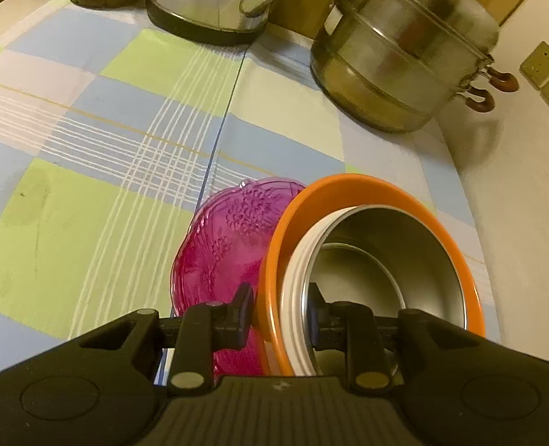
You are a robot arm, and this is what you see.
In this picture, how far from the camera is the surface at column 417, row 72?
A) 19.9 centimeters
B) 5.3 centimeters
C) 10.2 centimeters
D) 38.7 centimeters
D

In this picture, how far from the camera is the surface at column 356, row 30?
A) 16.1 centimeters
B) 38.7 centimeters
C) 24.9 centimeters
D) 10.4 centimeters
B

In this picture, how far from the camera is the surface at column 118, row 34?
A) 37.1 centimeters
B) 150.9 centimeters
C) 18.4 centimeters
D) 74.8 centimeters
A

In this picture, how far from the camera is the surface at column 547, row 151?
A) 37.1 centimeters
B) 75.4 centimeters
A

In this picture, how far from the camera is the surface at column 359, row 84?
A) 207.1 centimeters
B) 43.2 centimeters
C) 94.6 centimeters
B

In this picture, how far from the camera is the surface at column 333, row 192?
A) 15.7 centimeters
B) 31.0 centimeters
A

